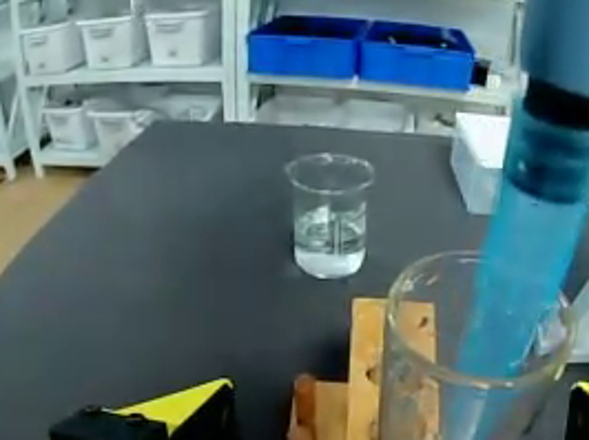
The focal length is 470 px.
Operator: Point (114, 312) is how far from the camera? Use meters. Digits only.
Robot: 0.34
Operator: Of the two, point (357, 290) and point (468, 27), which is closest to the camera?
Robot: point (357, 290)
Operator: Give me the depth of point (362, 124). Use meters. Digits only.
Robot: 1.97
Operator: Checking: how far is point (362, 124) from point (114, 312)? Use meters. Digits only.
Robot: 1.75
